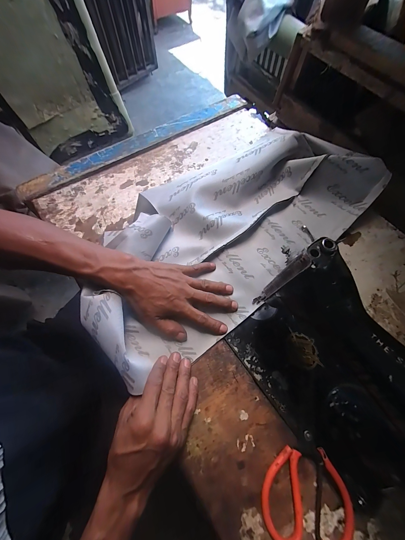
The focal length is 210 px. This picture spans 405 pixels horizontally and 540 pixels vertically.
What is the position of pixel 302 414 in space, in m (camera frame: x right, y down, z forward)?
(0.147, 0.211, 0.311)

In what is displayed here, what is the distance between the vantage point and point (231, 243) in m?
0.40

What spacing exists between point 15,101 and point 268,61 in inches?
54.78

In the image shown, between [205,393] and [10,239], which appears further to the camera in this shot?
[205,393]

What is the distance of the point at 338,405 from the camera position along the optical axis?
0.31m

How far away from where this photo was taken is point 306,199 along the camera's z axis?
462mm

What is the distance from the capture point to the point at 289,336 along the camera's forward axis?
0.36m

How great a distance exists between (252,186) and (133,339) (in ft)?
1.24

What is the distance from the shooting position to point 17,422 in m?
0.22

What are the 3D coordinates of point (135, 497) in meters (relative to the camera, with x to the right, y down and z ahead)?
(-0.078, 0.264, 0.246)

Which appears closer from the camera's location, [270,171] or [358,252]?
[358,252]

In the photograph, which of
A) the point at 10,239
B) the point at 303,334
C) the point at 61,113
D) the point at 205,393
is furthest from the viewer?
the point at 61,113

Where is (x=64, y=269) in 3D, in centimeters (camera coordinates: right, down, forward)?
(-19.3, 0.0, 29.6)

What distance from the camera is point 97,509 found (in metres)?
0.24

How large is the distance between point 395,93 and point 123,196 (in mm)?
574

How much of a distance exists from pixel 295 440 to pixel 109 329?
11.89 inches

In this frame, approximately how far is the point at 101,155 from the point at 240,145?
1.098 ft

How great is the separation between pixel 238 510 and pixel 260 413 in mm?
112

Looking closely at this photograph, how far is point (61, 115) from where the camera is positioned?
3.899 ft

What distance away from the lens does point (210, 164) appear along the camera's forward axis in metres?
0.50

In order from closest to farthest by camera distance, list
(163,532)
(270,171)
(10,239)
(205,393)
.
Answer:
(10,239), (205,393), (270,171), (163,532)

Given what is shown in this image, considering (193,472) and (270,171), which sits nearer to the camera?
(193,472)

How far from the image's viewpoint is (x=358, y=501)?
0.27 m
